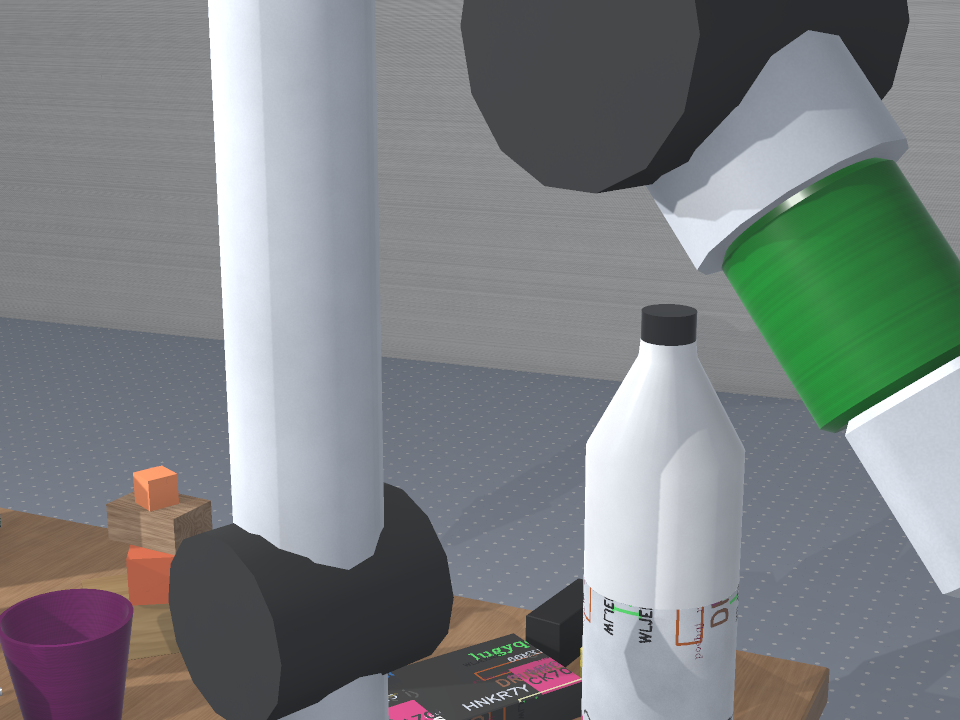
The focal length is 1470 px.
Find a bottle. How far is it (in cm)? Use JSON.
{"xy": [662, 538], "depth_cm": 78.4}
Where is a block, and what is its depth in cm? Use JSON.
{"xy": [156, 488], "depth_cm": 105.9}
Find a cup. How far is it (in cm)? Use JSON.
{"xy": [71, 667], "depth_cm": 93.1}
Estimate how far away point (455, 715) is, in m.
0.939
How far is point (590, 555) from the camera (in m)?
0.819
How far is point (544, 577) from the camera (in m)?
2.866
